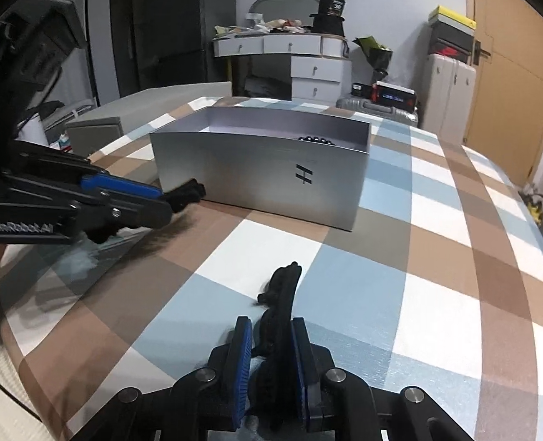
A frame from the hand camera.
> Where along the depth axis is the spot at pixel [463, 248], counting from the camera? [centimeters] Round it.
18 centimetres
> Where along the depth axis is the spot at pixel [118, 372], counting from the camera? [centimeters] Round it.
10 centimetres
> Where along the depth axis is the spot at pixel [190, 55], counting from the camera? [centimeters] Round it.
168 centimetres
